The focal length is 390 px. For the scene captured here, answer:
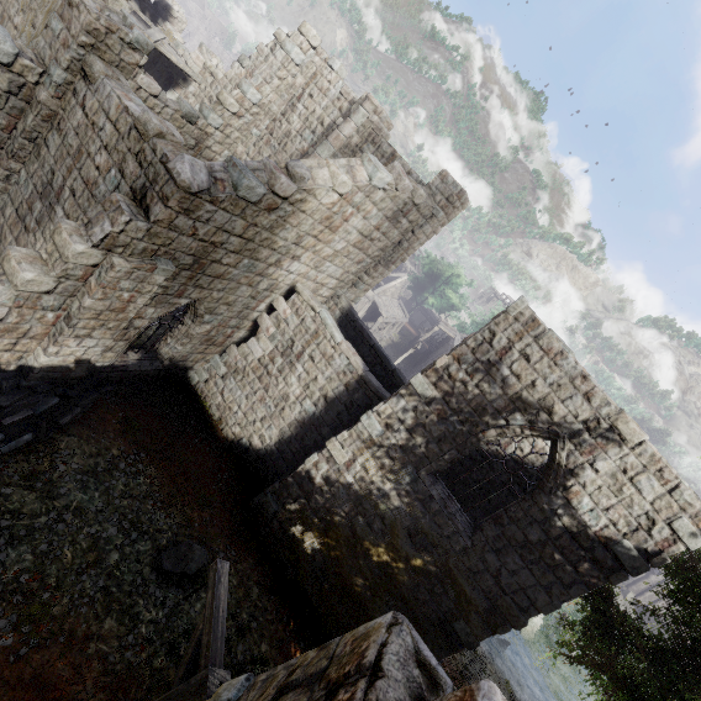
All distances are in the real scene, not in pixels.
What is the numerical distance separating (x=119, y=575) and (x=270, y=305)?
878 centimetres

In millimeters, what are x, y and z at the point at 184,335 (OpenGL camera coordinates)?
(-5319, 496, -12493)

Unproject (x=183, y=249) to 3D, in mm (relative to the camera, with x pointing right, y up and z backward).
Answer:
(-3922, 2354, -9179)

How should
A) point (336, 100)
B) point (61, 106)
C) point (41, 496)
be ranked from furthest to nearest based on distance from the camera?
point (336, 100) → point (61, 106) → point (41, 496)

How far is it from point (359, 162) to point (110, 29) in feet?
21.2

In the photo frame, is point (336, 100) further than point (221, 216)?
Yes

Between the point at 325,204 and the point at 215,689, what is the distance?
404 inches

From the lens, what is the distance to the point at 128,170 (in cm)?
835

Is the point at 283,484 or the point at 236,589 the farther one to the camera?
the point at 283,484

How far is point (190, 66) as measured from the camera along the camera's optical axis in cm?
1953

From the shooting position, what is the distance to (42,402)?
9.48 m

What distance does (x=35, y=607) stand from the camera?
705 cm

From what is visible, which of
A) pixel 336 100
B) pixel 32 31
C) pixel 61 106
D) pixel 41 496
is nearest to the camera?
pixel 41 496

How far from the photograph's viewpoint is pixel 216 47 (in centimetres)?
7594

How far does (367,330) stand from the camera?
614 inches

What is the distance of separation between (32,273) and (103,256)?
124cm

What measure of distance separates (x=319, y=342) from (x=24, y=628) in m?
9.23

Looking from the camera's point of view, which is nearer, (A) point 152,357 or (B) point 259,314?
(A) point 152,357

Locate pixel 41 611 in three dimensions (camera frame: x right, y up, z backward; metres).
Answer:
(-5.78, -4.87, -7.13)

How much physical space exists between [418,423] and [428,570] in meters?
3.72

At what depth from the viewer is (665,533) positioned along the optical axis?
8.17m

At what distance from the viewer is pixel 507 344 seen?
9.37 metres

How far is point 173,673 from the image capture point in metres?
8.01
